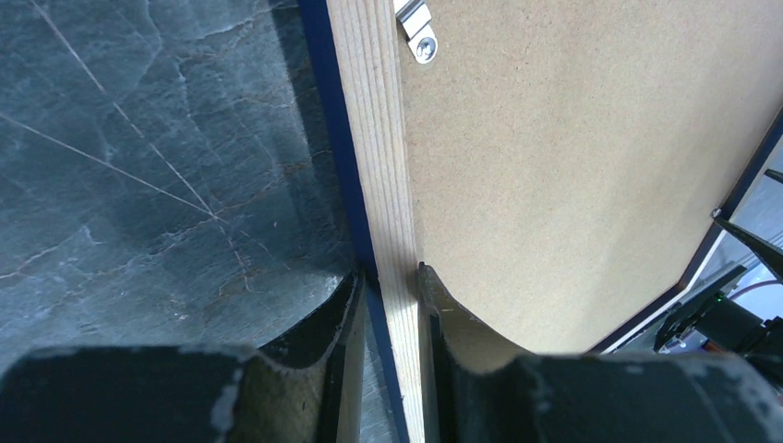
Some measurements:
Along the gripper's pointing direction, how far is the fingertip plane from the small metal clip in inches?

0.9

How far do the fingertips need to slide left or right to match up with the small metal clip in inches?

0.2 to the right

